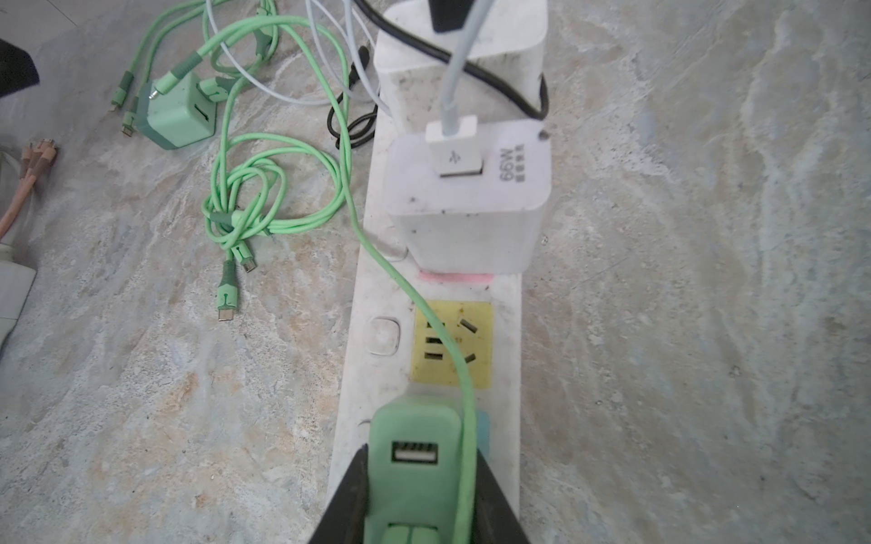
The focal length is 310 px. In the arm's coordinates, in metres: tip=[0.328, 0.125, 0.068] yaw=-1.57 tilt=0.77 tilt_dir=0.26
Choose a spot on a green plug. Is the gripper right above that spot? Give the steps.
Green plug: at (415, 423)
Where the gripper would land: (416, 468)
Gap right in the image ~ 0.003 m
Gap up in the image ~ 0.013 m
Image right, in the arm's axes = (cos(yaw), sin(yaw)) = (cos(-1.57), sin(-1.57)) = (0.001, -1.000)
Image up, in the arm's axes = (-sin(yaw), cos(yaw)) = (1.000, 0.001)
Move = gap right * image right + gap up * image up = 0.003 * (0.001, -1.000) + 0.013 * (1.000, 0.001) = (0.013, -0.003) m
Target = tip + move = (0.328, 0.125) + (0.013, -0.003) = (0.341, 0.122) m
Length of the move = sqrt(0.013**2 + (-0.003)**2) = 0.013 m
Lined up (within 0.02 m)? 0.013 < 0.02, so yes
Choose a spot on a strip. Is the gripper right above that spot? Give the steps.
Strip: at (506, 329)
Where the gripper would land: (416, 468)
Gap right in the image ~ 0.031 m
Gap up in the image ~ 0.043 m
Image right, in the arm's axes = (cos(yaw), sin(yaw)) = (cos(-1.57), sin(-1.57)) = (0.001, -1.000)
Image up, in the arm's axes = (-sin(yaw), cos(yaw)) = (1.000, 0.001)
Move = gap right * image right + gap up * image up = 0.031 * (0.001, -1.000) + 0.043 * (1.000, 0.001) = (0.043, -0.031) m
Target = tip + move = (0.328, 0.125) + (0.043, -0.031) = (0.371, 0.094) m
Length of the move = sqrt(0.043**2 + (-0.031)**2) = 0.053 m
Lined up (within 0.02 m)? 0.053 >= 0.02, so no
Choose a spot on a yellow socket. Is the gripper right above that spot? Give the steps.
Yellow socket: at (476, 316)
Where the gripper would land: (416, 468)
Gap right in the image ~ 0.019 m
Gap up in the image ~ 0.049 m
Image right, in the arm's axes = (cos(yaw), sin(yaw)) = (cos(-1.57), sin(-1.57)) = (0.001, -1.000)
Image up, in the arm's axes = (-sin(yaw), cos(yaw)) = (1.000, 0.001)
Move = gap right * image right + gap up * image up = 0.019 * (0.001, -1.000) + 0.049 * (1.000, 0.001) = (0.049, -0.019) m
Target = tip + move = (0.328, 0.125) + (0.049, -0.019) = (0.377, 0.106) m
Length of the move = sqrt(0.049**2 + (-0.019)**2) = 0.053 m
Lined up (within 0.02 m)? 0.053 >= 0.02, so no
